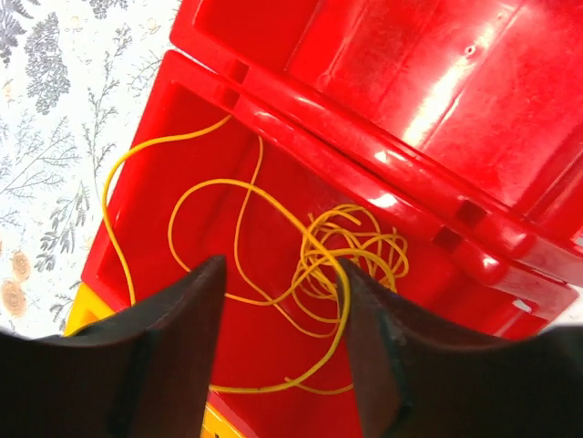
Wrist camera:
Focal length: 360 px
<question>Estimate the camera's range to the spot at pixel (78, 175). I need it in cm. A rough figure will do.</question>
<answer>28 cm.</answer>
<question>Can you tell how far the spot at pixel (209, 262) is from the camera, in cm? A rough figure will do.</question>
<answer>13 cm.</answer>
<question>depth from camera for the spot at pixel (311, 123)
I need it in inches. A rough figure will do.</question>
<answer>5 in.</answer>
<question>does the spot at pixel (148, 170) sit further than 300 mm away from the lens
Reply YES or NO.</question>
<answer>NO.</answer>
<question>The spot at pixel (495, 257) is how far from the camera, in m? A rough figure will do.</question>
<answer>0.10 m.</answer>
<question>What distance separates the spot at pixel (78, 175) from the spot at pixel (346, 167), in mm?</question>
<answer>245 mm.</answer>
